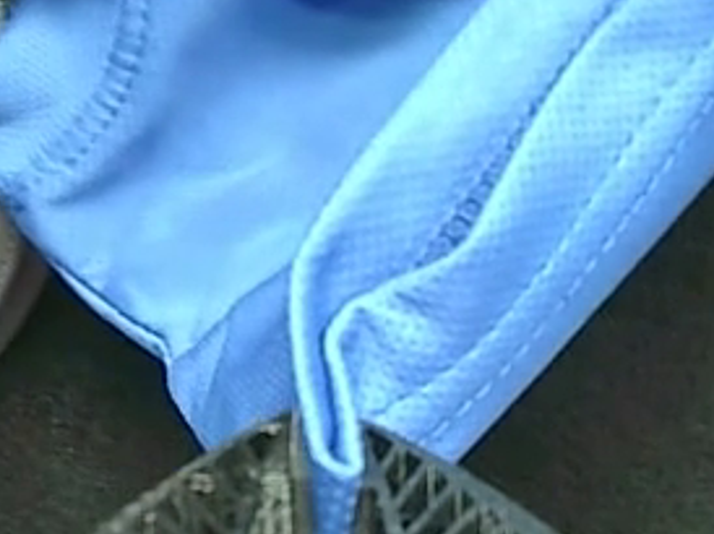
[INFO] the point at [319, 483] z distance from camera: 12.6 centimetres
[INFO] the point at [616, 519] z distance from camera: 28.1 centimetres
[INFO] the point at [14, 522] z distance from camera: 29.4 centimetres
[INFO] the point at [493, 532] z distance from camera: 10.9 centimetres
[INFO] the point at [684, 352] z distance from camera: 27.0 centimetres
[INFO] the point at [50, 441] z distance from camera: 28.4 centimetres
